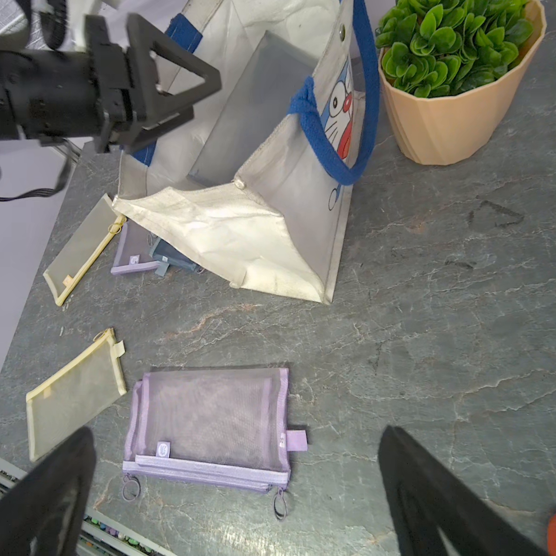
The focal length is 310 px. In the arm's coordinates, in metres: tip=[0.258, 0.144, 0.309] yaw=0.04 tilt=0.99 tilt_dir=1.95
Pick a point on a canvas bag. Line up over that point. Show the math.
Canvas bag: pixel (260, 228)
Spot straight below the gripper: (362, 436)
Offset right in the image ≈ -0.045 m
Offset up in the image ≈ 0.164 m
Image right, in the arm's axes = (cos(yaw), sin(yaw)) = (cos(0.04), sin(0.04)) = (0.999, 0.040)
Image up, in the arm's axes = (-sin(yaw), cos(yaw)) = (-0.040, 0.999)
Move = offset right * image right + offset up * image up = -0.045 * (0.999, 0.040) + 0.164 * (-0.040, 0.999) = (-0.052, 0.162) m
New position = tip + move = (0.258, 0.144) + (-0.052, 0.162) = (0.206, 0.306) m
Length of the move = sqrt((-0.052)^2 + 0.162^2) = 0.170 m
Lined up to begin with (within 0.02 m)? 0.170 >= 0.02, so no
